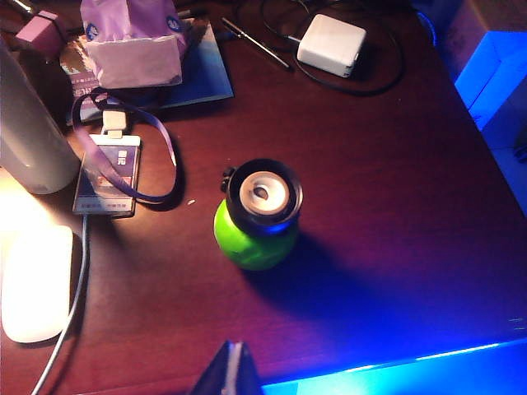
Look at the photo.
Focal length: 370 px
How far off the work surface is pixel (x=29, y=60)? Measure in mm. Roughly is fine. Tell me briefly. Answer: It's 44 mm up.
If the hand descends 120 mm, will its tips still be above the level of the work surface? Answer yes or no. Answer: yes
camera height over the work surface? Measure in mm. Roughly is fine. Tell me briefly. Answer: It's 373 mm up.
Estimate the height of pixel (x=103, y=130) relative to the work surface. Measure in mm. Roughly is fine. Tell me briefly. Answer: Its height is 0 mm.
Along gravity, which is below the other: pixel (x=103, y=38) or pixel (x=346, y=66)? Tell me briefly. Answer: It's pixel (x=346, y=66).
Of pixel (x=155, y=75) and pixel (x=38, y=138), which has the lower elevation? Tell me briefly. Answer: It's pixel (x=155, y=75).
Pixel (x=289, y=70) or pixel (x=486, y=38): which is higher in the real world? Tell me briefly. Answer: It's pixel (x=486, y=38).
